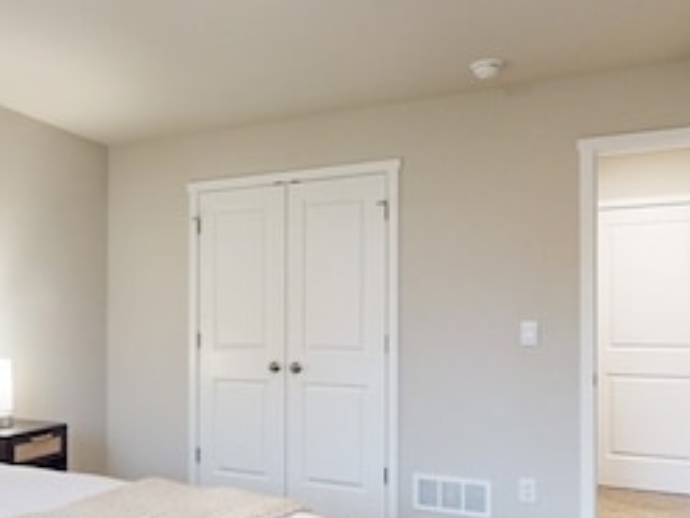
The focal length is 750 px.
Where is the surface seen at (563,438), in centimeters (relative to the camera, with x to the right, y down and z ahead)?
(102, 88, 380)

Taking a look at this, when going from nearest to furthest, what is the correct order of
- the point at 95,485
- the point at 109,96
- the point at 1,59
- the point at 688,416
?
the point at 95,485 < the point at 1,59 < the point at 109,96 < the point at 688,416

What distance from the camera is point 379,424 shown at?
13.6ft

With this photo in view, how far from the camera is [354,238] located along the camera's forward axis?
14.0 ft

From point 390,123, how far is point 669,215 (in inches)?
95.4

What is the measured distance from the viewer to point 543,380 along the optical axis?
3858 mm

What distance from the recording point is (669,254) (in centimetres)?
558

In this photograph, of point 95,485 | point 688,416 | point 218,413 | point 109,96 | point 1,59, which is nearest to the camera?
point 95,485

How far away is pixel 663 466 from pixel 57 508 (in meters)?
4.51

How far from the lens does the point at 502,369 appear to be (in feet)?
12.9

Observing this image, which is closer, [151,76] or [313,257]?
[151,76]

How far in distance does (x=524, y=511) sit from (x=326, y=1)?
2576mm

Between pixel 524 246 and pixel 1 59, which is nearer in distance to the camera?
pixel 1 59

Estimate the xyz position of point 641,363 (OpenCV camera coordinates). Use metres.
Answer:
(1.99, 0.75, 5.59)

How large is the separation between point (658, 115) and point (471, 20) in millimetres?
1155

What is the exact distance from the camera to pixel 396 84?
3894 mm

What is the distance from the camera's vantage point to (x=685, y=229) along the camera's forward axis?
5.56 meters

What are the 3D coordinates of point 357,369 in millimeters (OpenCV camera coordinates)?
(45, 619, 4208)

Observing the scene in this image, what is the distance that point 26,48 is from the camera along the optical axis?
312cm

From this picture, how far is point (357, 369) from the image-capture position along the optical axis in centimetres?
421

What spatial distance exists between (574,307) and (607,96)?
3.28 ft

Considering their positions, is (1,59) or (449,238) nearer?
(1,59)

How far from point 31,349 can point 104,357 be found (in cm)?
70
